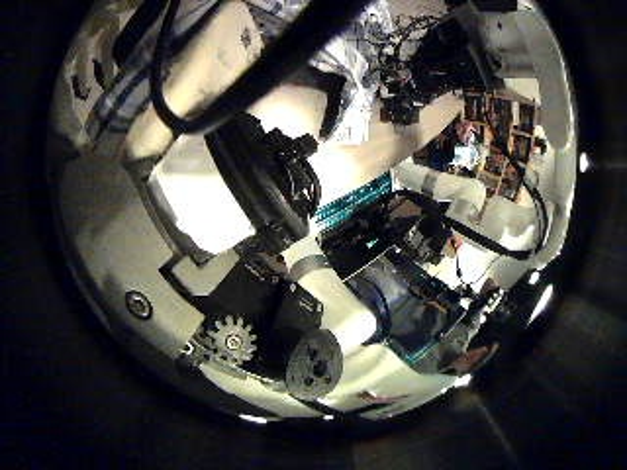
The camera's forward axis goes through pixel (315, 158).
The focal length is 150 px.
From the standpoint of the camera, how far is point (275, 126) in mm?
225

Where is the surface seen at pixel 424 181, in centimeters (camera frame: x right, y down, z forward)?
(34.8, 7.3, 40.8)

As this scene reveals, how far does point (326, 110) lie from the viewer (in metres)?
0.25

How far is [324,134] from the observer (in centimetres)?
26.3

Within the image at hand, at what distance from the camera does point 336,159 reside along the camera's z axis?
288mm

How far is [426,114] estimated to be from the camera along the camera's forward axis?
39.2 cm

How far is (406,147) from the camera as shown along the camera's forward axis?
0.38m

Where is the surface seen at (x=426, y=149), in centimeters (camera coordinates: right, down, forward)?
(163.7, -12.9, 188.4)

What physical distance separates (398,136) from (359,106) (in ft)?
0.55

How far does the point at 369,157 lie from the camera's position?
1.069 feet

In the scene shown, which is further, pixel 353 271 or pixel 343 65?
pixel 353 271

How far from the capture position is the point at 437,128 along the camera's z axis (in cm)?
45.0

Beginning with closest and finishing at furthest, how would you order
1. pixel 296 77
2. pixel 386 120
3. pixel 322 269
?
pixel 296 77 → pixel 322 269 → pixel 386 120

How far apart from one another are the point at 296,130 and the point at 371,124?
165mm

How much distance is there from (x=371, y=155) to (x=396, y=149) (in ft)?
0.32

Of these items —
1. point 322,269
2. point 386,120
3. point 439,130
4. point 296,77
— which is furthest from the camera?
point 439,130

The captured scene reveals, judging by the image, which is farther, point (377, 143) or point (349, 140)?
point (377, 143)

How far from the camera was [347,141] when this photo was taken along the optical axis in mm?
276

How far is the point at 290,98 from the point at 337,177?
17.6 centimetres

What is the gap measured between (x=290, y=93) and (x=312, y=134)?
0.254ft

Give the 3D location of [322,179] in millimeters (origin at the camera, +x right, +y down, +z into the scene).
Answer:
(12, 40, 288)

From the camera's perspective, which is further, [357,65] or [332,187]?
[332,187]

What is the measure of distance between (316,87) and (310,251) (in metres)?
0.34
